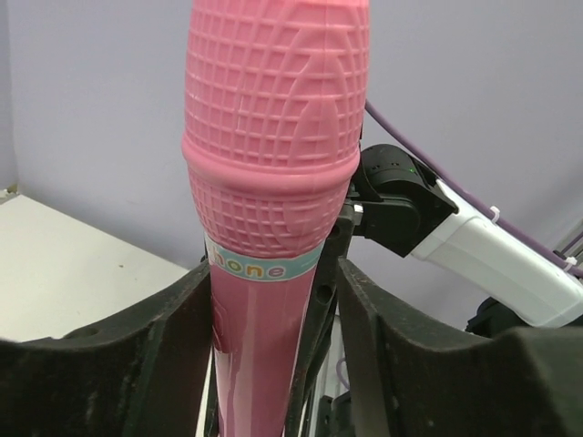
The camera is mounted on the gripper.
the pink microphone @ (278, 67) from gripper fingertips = 9.0 cm
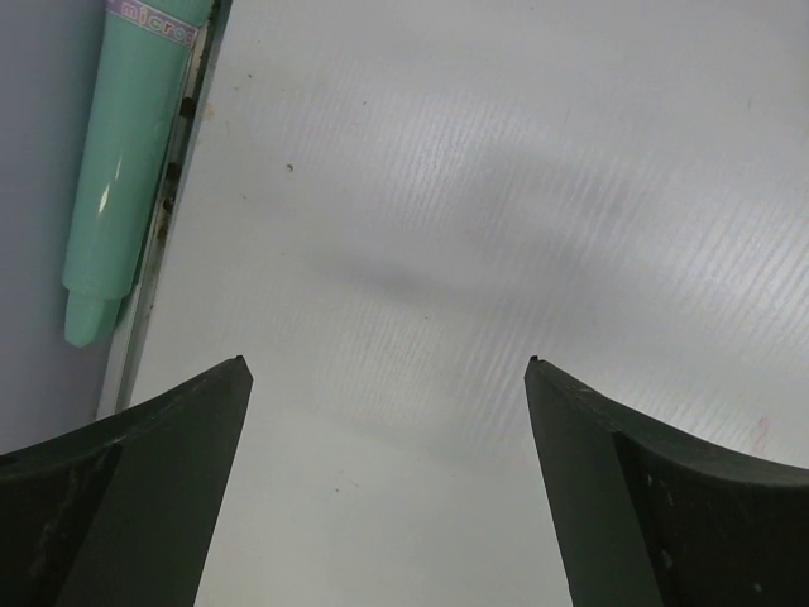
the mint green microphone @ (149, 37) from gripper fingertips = 18.1 cm
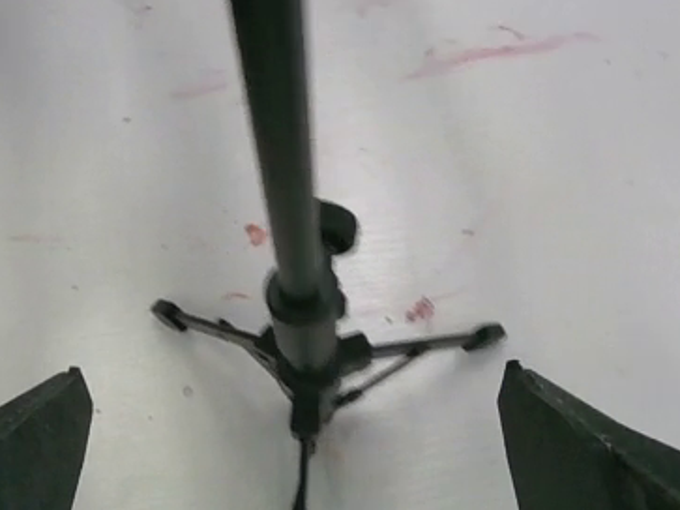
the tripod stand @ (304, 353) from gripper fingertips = 6.5 cm
